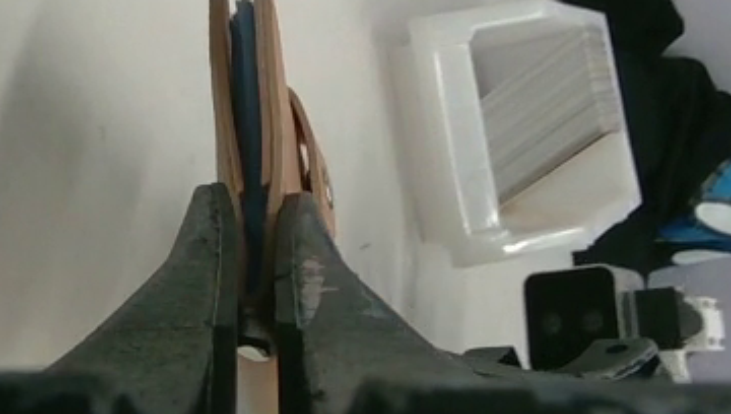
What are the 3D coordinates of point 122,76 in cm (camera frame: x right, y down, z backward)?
(-7.7, -4.1, -27.0)

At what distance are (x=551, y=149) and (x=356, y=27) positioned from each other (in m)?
0.150

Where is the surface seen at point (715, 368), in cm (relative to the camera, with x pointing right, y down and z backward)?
(32.9, 15.0, -89.1)

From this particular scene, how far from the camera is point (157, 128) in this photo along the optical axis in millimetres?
282

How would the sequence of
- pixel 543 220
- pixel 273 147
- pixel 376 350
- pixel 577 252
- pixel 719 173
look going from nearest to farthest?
pixel 376 350, pixel 273 147, pixel 543 220, pixel 577 252, pixel 719 173

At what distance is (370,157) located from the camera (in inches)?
16.37

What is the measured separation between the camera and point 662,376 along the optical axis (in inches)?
13.31

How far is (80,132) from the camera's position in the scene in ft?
0.820

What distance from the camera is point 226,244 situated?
114mm

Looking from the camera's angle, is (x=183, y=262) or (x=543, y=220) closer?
(x=183, y=262)

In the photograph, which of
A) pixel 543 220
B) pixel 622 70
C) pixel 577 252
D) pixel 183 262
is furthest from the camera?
pixel 622 70

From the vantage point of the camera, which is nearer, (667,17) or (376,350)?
(376,350)

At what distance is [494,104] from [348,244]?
17.7 centimetres

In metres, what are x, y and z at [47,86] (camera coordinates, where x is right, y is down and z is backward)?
(-0.091, -0.034, -0.240)

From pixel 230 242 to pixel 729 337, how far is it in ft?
2.854

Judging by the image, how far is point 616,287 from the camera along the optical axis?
13.56 inches

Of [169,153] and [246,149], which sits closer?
[246,149]

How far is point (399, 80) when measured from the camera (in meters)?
0.450

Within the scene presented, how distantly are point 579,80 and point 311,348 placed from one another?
441mm

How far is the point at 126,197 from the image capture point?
0.870 ft

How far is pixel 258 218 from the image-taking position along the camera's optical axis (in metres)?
0.131

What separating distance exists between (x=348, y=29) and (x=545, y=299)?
153mm

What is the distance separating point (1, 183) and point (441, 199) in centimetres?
24.5
